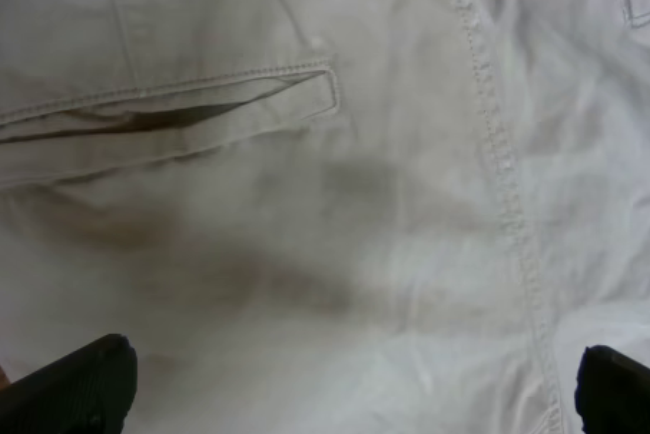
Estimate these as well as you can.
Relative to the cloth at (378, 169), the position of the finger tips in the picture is lower.
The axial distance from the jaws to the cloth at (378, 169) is 129 mm.
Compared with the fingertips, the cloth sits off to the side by 9 mm right.
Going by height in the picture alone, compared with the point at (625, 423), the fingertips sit higher.
